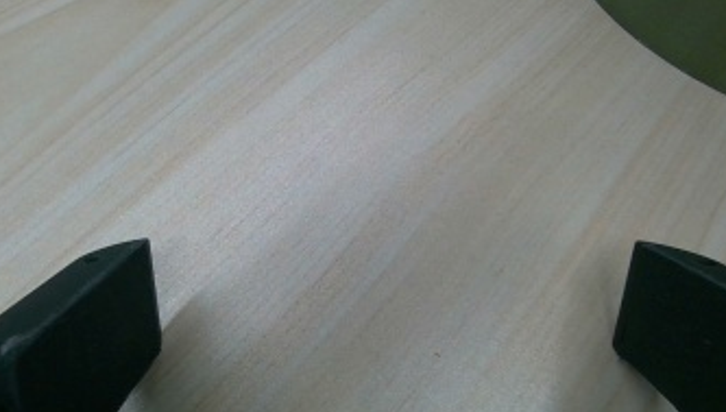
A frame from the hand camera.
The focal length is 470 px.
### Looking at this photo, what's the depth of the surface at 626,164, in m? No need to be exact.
~0.12 metres

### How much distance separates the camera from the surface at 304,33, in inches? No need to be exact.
~6 inches

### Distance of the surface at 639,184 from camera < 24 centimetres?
yes

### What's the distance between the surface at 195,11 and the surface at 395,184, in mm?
~84 millimetres

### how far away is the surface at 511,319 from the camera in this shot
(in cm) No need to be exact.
~10 centimetres

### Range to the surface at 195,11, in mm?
~143 millimetres

